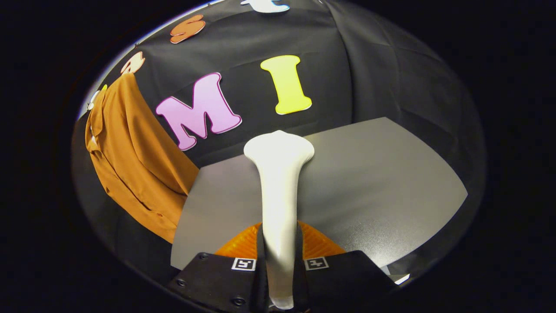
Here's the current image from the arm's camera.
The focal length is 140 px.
The scene depth at pixel <280, 111> is 577 millimetres.
From the camera's viewpoint, the closer of the grey matte desk at pixel <382, 182> and pixel <366, 146> is the grey matte desk at pixel <382, 182>.
The z-distance from the camera to pixel <258, 102> is 536 millimetres.
The camera is separated from pixel <308, 134> by 667 millimetres.
Pixel <317, 251> lies at roughly 79 millimetres from the camera.
The camera is separated from pixel <277, 84> by 497 millimetres.
